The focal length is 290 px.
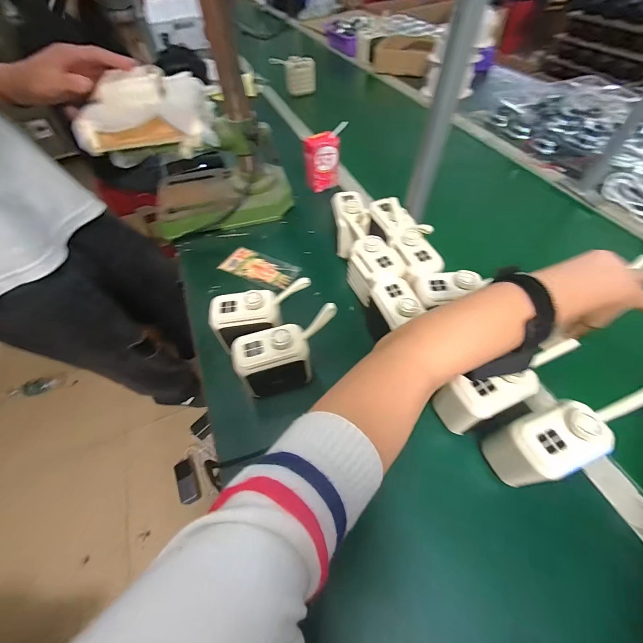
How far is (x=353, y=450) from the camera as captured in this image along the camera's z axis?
0.16 m

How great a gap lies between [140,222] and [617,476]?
1.53 m

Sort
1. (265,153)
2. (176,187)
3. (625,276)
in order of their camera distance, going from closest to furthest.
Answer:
1. (625,276)
2. (265,153)
3. (176,187)

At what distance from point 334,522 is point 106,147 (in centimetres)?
62.1

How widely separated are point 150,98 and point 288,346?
0.47m

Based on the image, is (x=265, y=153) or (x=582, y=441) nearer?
(x=582, y=441)

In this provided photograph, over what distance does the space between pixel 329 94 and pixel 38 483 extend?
2.36m

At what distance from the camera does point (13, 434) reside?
1337mm

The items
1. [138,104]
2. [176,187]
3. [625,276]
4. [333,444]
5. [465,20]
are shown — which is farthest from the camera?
[176,187]

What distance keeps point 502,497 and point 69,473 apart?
6.731 feet

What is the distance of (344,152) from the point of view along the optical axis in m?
1.49

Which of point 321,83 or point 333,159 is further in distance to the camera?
point 321,83

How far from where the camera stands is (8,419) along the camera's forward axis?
1292 mm

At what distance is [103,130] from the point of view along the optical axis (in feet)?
1.49

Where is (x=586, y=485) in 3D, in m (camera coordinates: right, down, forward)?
(0.306, 0.189, 0.336)

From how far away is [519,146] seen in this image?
801 millimetres

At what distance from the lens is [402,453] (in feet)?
1.35

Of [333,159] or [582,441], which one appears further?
[333,159]

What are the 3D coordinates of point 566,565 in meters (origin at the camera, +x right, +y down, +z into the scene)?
(0.269, 0.267, 0.319)

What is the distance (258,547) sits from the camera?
11.9 cm

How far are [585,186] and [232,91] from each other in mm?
737

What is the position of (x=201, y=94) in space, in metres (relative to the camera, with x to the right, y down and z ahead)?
(-0.214, -0.405, 0.522)

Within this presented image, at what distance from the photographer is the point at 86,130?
1.483 feet
